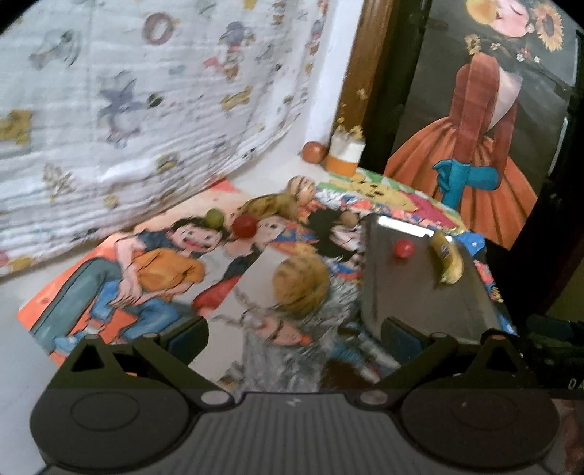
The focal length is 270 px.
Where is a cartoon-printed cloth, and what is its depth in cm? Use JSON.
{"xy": [128, 106], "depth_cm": 18.9}
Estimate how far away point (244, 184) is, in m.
0.48
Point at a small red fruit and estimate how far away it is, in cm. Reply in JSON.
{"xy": [244, 226], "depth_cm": 33.0}
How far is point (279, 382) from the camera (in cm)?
18.1
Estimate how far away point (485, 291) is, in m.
0.33
